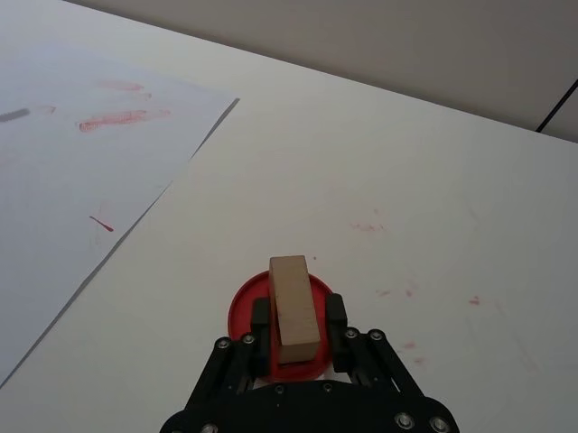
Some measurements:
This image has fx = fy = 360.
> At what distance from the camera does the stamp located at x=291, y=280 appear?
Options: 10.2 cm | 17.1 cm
17.1 cm
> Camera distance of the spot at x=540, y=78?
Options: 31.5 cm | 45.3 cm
31.5 cm
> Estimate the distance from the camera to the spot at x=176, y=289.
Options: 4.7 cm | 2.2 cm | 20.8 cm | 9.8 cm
20.8 cm
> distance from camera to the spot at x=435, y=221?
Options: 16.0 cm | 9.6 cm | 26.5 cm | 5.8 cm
26.5 cm
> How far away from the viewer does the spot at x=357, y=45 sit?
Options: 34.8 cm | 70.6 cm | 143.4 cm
34.8 cm
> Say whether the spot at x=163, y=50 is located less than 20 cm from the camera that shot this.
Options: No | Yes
No
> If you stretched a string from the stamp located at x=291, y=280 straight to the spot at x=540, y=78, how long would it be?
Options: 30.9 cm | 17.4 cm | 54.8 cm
30.9 cm
